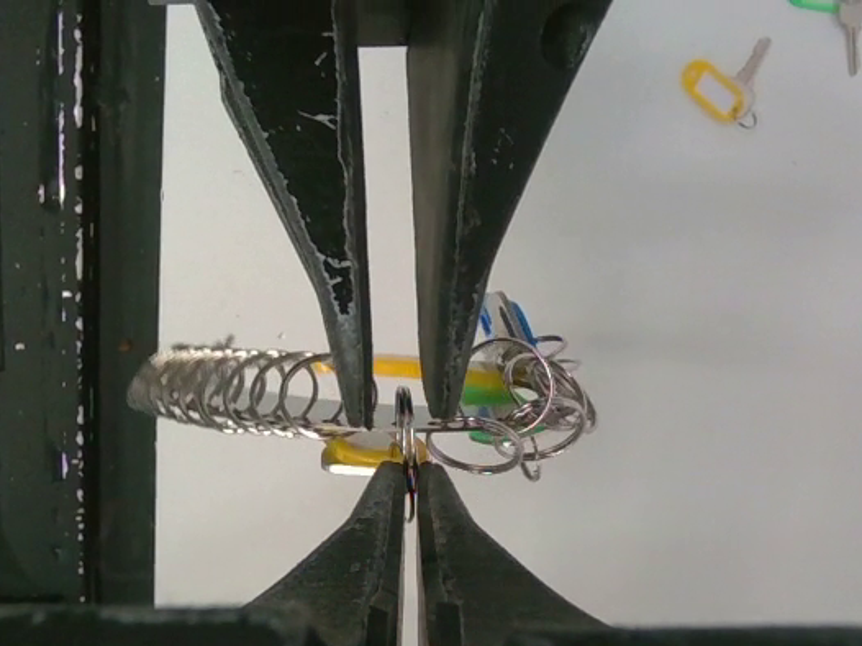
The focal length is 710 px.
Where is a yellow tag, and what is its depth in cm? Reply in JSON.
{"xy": [710, 86], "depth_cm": 45.1}
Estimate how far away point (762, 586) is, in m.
0.560
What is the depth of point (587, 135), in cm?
43.9
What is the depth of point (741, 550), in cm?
54.6
